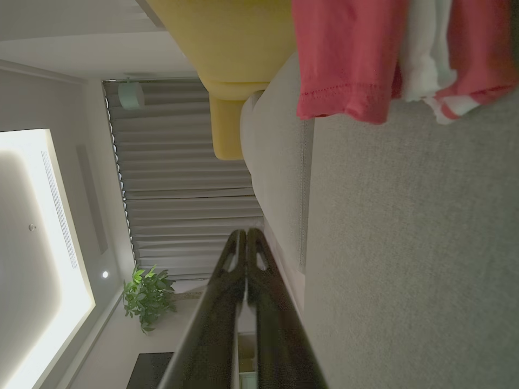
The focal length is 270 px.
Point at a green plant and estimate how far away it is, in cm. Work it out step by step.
Location: (148, 290)
Opposite edges: (145, 274), (152, 329)
Size in pixels = sqrt((152 - 145)**2 + (329 - 274)**2) = 55 px
Actual size ~ 72.0 cm
Distance from the camera = focal length * actual size / size in pixels = 270 * 72.0 / 55 = 353.5 cm
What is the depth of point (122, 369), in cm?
281.6
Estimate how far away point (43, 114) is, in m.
2.657
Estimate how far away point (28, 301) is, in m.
2.618
